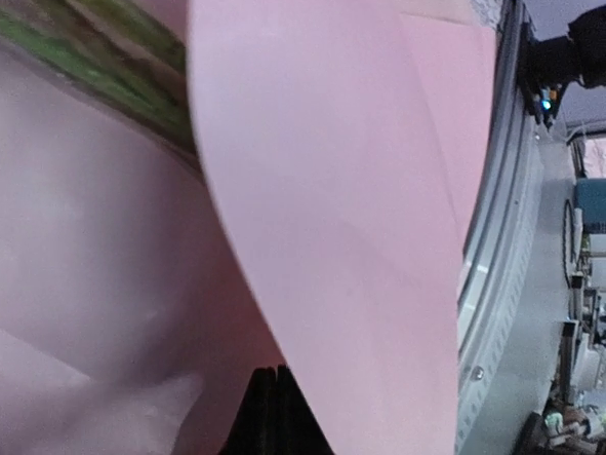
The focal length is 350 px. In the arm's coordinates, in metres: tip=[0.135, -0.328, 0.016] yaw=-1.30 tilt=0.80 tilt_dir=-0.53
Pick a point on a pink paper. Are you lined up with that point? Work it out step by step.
Pink paper: at (322, 151)
Where the gripper would land if lowered straight down: (255, 369)
Error right in the picture ≈ 0.028 m
Error up in the picture ≈ 0.072 m
Picture right, in the arm's axes = (cos(yaw), sin(yaw)) = (cos(-1.30), sin(-1.30)) = (0.267, -0.964)
Picture up, in the arm's axes = (-sin(yaw), cos(yaw)) = (0.964, 0.267)
Move = error right × picture right + error up × picture up = 0.028 × (0.267, -0.964) + 0.072 × (0.964, 0.267) = (0.077, -0.008) m
Goal = tip + move = (0.135, -0.328) + (0.077, -0.008) = (0.212, -0.336) m
Length of the move = √(0.077² + (-0.008)²) = 0.077 m
Lined up (within 0.02 m)? 0.077 ≥ 0.02, so no
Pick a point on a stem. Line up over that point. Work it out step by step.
Stem: at (126, 17)
Where the gripper would land if lowered straight down: (255, 369)
Error right in the picture ≈ -0.044 m
Error up in the picture ≈ 0.103 m
Picture right, in the arm's axes = (cos(yaw), sin(yaw)) = (cos(-1.30), sin(-1.30)) = (0.267, -0.964)
Picture up, in the arm's axes = (-sin(yaw), cos(yaw)) = (0.964, 0.267)
Move = error right × picture right + error up × picture up = -0.044 × (0.267, -0.964) + 0.103 × (0.964, 0.267) = (0.088, 0.070) m
Goal = tip + move = (0.135, -0.328) + (0.088, 0.070) = (0.223, -0.258) m
Length of the move = √(0.088² + 0.070²) = 0.112 m
Lined up before moving (within 0.02 m)? 0.112 ≥ 0.02, so no
